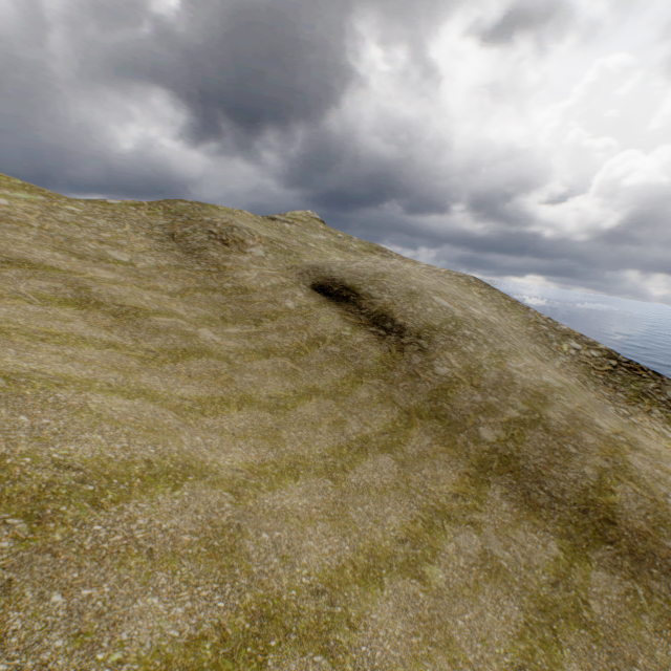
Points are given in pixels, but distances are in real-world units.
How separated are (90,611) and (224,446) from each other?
4548 millimetres

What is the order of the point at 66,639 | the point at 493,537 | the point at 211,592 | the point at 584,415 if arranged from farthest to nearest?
the point at 584,415 → the point at 493,537 → the point at 211,592 → the point at 66,639

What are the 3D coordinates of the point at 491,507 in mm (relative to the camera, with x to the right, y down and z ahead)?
(4934, 5466, 10633)

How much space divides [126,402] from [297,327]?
34.6 ft

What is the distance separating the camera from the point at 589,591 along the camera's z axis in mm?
8922

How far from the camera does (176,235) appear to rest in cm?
2480

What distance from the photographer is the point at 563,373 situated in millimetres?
25828

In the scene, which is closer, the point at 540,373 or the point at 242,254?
the point at 540,373

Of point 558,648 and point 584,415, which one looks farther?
point 584,415

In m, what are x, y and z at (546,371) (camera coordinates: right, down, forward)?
(13.21, 2.26, 20.98)

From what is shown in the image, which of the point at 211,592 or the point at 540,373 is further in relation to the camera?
the point at 540,373

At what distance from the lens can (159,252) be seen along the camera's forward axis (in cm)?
2123

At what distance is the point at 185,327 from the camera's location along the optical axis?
14.0 m

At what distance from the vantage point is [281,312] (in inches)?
739

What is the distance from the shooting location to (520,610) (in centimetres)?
800

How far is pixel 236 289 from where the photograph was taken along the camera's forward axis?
64.6ft

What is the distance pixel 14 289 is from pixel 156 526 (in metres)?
10.5

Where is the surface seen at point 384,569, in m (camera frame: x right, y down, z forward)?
(1.09, 5.22, 7.48)

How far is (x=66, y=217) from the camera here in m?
21.1

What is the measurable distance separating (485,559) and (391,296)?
598 inches

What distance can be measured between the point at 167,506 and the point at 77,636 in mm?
2055

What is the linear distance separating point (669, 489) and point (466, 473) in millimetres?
7148

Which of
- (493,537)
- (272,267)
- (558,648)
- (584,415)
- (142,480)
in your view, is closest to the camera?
(142,480)
